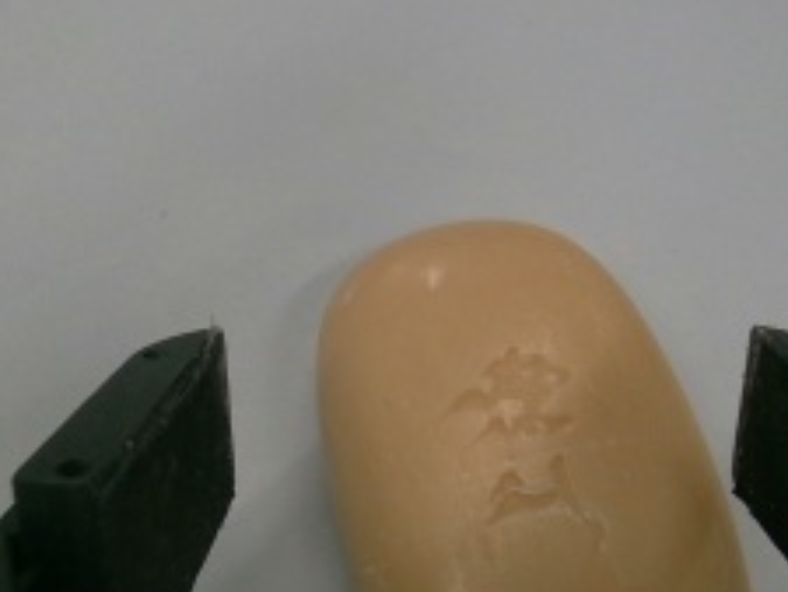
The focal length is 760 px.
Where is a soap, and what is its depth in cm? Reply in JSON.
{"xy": [548, 572], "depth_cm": 10.3}
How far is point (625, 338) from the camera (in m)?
0.12
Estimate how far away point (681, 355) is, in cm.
14.5
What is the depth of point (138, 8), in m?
0.18
